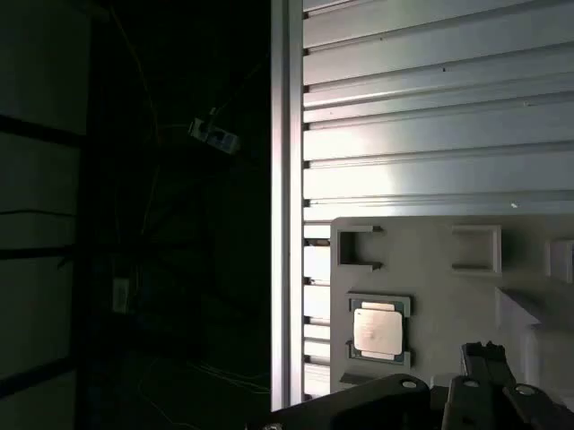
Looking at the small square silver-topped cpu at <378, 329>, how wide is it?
To grasp the small square silver-topped cpu at <378, 329>, the gripper must open about 1.7 inches.

